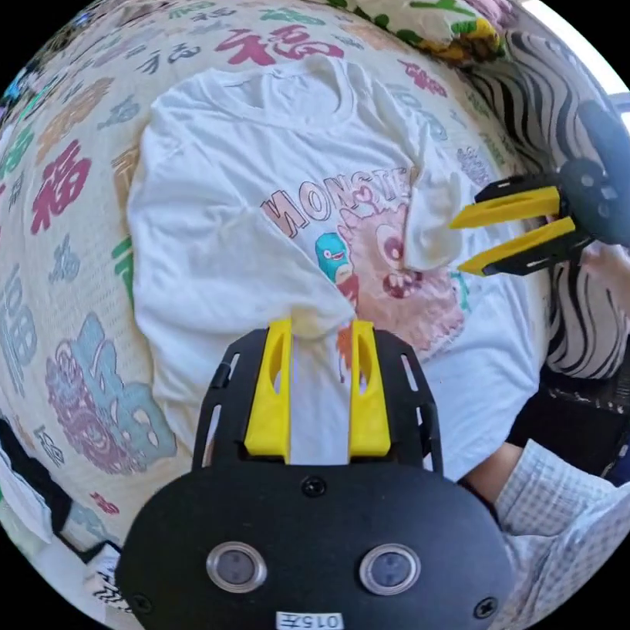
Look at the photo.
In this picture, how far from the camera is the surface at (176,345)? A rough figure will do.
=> Approximately 8 in.
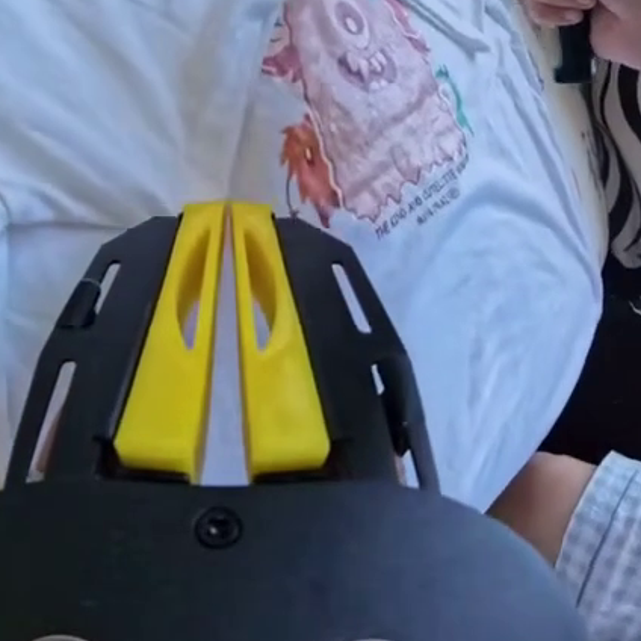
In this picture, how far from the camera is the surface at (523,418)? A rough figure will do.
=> Approximately 17 in.
